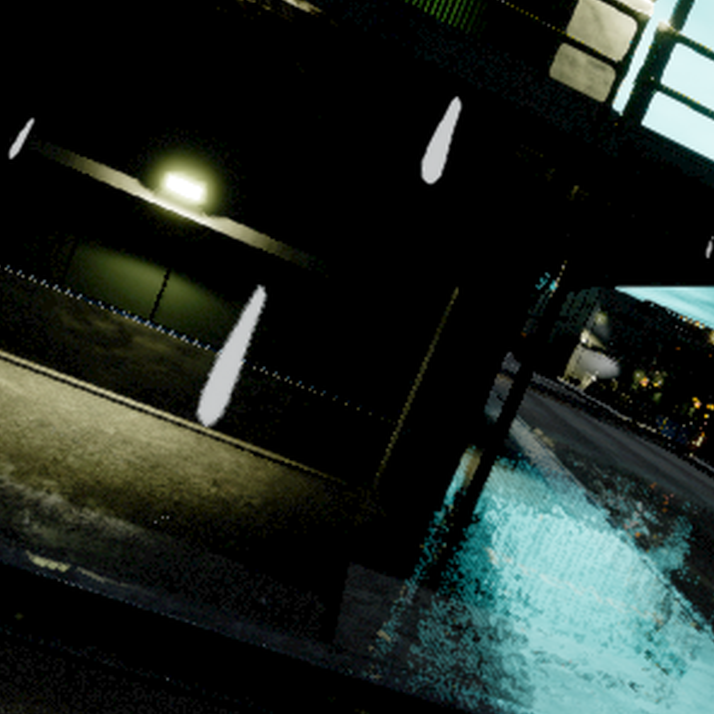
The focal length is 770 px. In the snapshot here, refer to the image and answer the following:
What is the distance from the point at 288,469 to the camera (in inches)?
421

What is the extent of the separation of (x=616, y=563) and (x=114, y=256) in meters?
8.47

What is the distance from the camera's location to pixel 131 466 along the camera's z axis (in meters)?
8.81

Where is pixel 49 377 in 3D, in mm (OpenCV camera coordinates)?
(-3733, 345, 10880)

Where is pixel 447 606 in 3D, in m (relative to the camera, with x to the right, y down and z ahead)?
(0.91, 2.47, 7.35)

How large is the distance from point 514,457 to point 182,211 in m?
10.6

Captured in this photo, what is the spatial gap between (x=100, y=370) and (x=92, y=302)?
87 centimetres

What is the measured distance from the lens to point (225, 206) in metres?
10.8

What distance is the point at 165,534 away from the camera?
7767 millimetres

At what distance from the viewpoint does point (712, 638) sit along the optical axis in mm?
9342

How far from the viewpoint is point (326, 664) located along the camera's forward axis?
215 inches

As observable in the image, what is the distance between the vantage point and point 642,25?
7111mm

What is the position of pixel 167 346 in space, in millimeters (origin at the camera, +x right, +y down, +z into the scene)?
(-2339, -69, 10966)

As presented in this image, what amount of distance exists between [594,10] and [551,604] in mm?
7556

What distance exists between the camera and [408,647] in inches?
244

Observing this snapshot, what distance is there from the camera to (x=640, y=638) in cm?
839
